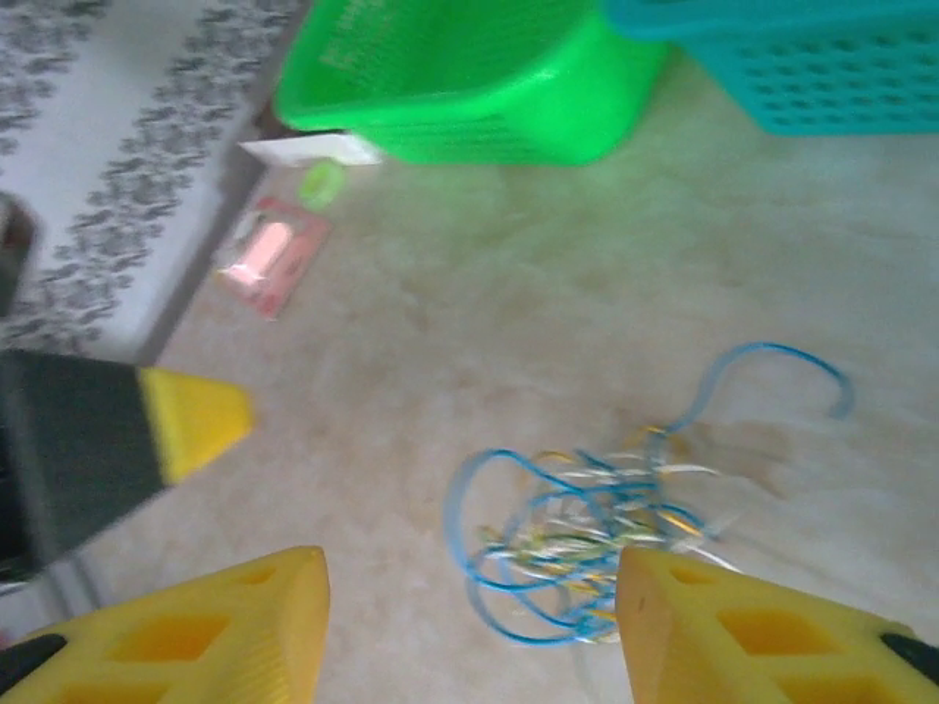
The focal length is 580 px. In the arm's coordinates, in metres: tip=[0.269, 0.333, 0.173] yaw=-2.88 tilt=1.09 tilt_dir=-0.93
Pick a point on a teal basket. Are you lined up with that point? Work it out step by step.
Teal basket: at (813, 66)
Spot straight below the gripper: (725, 632)
Offset right in the picture ≈ 0.084 m
Offset up in the picture ≈ 0.180 m
Picture right, in the arm's axes = (cos(yaw), sin(yaw)) = (cos(-2.88), sin(-2.88)) = (-0.966, -0.259)
Picture up, in the arm's axes = (-sin(yaw), cos(yaw)) = (0.259, -0.966)
Move = offset right * picture right + offset up * picture up = 0.084 * (-0.966, -0.259) + 0.180 * (0.259, -0.966) = (-0.035, -0.196) m
Target = tip + move = (0.269, 0.333) + (-0.035, -0.196) = (0.234, 0.137) m
Distance to move = sqrt((-0.035)^2 + (-0.196)^2) = 0.199 m
Lined up (within 0.02 m)? 0.199 >= 0.02, so no
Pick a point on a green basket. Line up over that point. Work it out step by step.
Green basket: at (467, 52)
Spot straight below the gripper: (725, 632)
Offset right in the picture ≈ -0.099 m
Offset up in the picture ≈ 0.406 m
Picture right, in the arm's axes = (cos(yaw), sin(yaw)) = (cos(-2.88), sin(-2.88)) = (-0.966, -0.259)
Picture up, in the arm's axes = (-sin(yaw), cos(yaw)) = (0.259, -0.966)
Move = offset right * picture right + offset up * picture up = -0.099 * (-0.966, -0.259) + 0.406 * (0.259, -0.966) = (0.201, -0.367) m
Target = tip + move = (0.269, 0.333) + (0.201, -0.367) = (0.470, -0.034) m
Distance to move = sqrt(0.201^2 + (-0.367)^2) = 0.418 m
Lined up to begin with (within 0.02 m)? 0.418 >= 0.02, so no
